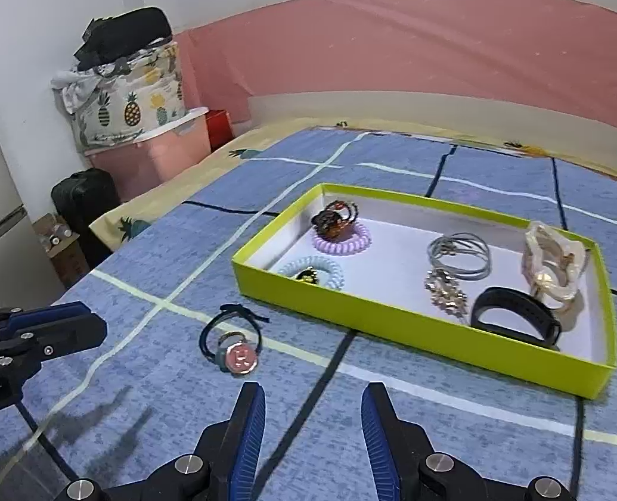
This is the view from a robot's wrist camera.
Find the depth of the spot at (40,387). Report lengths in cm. 22.1 centimeters.
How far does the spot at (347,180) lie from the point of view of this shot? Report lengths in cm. 45.5 centimeters.
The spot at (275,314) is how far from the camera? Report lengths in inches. 10.5 inches.
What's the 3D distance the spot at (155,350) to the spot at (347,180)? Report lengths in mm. 308 millimeters.
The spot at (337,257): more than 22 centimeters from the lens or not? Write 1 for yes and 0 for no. 1
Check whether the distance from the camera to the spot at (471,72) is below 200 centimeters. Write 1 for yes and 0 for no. 1
